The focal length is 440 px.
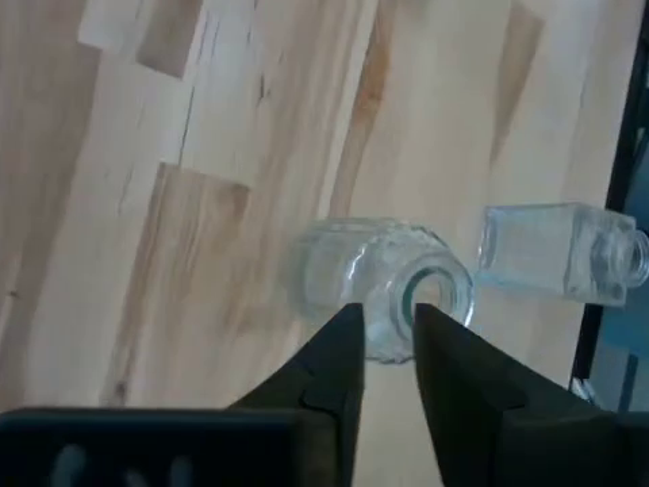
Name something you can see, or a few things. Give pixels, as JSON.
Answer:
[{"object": "clear vase", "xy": [379, 284]}]

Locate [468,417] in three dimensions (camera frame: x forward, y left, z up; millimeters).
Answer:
(67, -23, -27)

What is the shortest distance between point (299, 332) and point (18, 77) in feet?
0.56

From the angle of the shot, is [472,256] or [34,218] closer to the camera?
[34,218]

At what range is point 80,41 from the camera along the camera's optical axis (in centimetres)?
19.5

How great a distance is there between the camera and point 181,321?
0.22 metres

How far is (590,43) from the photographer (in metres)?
0.32

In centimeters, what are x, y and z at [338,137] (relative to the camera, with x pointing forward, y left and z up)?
(24.3, -0.8, 5.9)

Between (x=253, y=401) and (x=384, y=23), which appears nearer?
(x=253, y=401)

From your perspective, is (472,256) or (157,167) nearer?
(157,167)

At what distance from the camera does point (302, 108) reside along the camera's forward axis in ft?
0.77

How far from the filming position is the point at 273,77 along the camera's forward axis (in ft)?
0.74

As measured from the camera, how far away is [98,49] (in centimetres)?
19.8

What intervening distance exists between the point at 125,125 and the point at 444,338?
18.0 centimetres

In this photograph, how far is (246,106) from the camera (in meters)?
0.22

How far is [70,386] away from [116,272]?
5.4 cm

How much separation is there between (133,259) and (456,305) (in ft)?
0.48

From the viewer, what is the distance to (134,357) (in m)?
0.21
